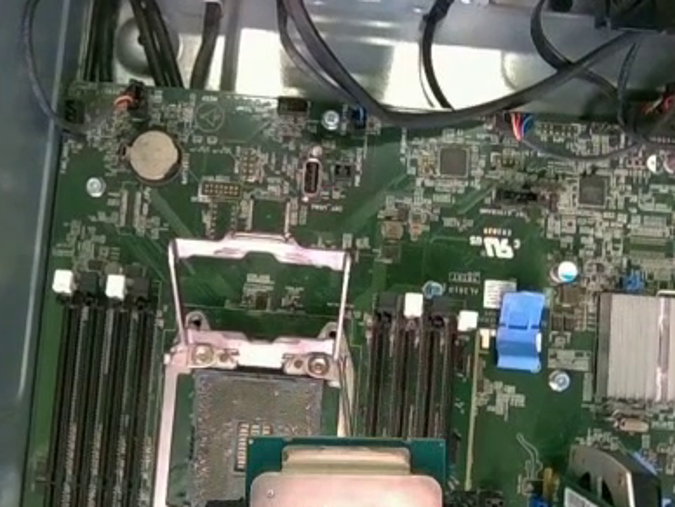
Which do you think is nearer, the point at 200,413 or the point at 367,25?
the point at 200,413

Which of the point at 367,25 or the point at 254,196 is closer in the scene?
the point at 254,196

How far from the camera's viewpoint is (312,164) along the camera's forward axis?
11.05 inches

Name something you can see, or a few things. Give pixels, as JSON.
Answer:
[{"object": "cpu cover", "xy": [256, 250]}]

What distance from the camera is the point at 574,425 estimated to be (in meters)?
0.282

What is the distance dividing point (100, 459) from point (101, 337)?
48mm

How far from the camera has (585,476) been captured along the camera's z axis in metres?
0.245

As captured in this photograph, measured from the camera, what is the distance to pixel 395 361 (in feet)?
0.906

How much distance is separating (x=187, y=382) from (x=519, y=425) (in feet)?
0.440

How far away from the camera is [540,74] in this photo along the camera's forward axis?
0.306 m

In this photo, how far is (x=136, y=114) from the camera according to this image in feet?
0.927

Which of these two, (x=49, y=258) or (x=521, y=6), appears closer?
(x=49, y=258)

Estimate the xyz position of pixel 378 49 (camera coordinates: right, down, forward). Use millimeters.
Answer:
(18, -89, 303)

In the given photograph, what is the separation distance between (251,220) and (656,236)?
0.548ft

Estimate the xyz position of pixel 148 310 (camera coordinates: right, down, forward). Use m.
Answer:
(-0.076, 0.023, 0.275)

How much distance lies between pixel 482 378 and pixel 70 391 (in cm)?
16.5

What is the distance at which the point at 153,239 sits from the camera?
11.00 inches

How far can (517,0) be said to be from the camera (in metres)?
0.311
